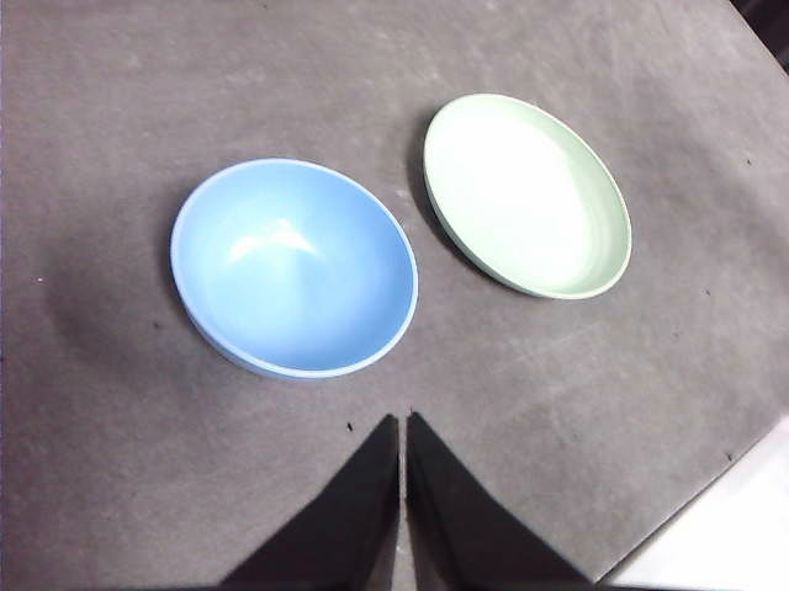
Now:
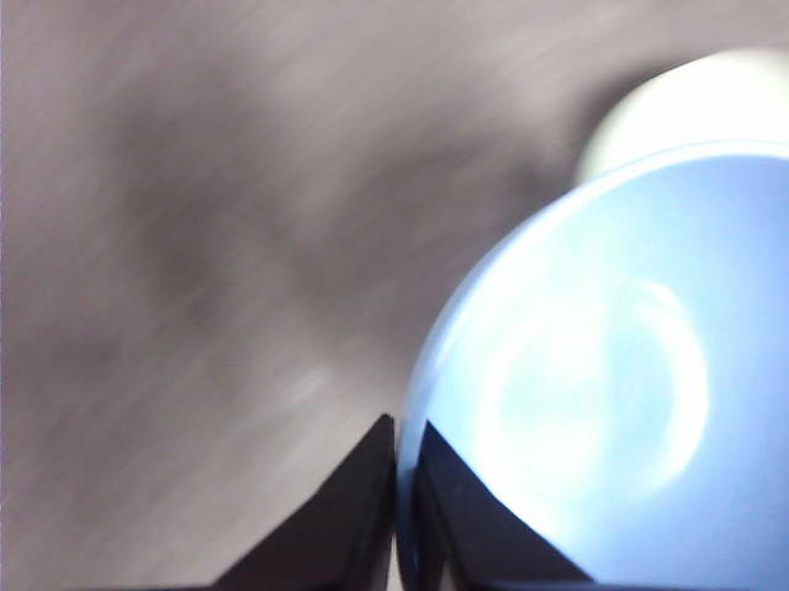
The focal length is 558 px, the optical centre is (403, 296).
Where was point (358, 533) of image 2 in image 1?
on the gripper
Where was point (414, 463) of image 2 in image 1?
on the gripper
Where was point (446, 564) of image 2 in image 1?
on the gripper
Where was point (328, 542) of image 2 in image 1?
on the gripper
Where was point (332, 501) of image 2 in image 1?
on the gripper
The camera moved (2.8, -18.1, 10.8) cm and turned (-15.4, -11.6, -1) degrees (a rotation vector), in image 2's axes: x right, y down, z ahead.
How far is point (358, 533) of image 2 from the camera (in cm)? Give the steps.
Same point in image 1: it moves with the camera, so can't triangulate
Depth by eye ~ 7.7 cm
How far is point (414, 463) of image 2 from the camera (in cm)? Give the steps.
Same point in image 1: it moves with the camera, so can't triangulate
Depth by eye ~ 9.9 cm
